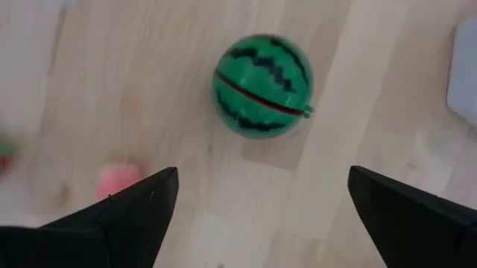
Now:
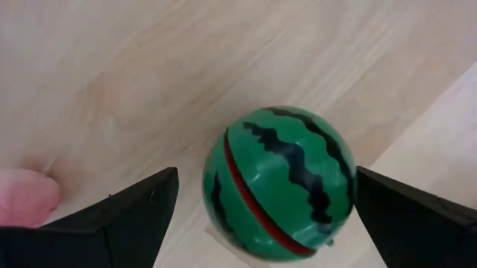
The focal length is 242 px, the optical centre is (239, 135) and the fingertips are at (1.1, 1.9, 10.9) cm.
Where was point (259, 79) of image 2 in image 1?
[220, 37]
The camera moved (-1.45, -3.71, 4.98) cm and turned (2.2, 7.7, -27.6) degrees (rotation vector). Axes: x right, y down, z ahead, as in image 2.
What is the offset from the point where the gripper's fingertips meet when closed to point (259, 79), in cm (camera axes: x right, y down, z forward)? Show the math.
Match in image 1: (220, 37)
Lens distortion: small
With the camera's turn undone = (220, 37) rotated by (-2.2, -7.7, 27.6) degrees = (234, 41)
Shift in y = 41 - 79 = -38 px
Pixels from centre = 41 - 135 = -94 px
Depth = (focal length * move down - pixels from centre * move ahead) / shift = (242 * (-3.71) - (-94) * 4.98) / (-38) = (-897.82 - (-468.12)) / (-38) = -429.7 / (-38) = 11.3 cm
Right of the camera = (x - centre x) * depth / focal length = (259 - 239) * 11.3 / 242 = 0.9 cm
Down from the camera = (y - centre y) * depth / focal length = (79 - 135) * 11.3 / 242 = -2.6 cm
Offset = (right, down, depth) - fingertips = (0.9, -2.6, 11.3) - (1.1, 1.9, 10.9) = (-0.2, -4.5, 0.4) cm
Between the fingers? no
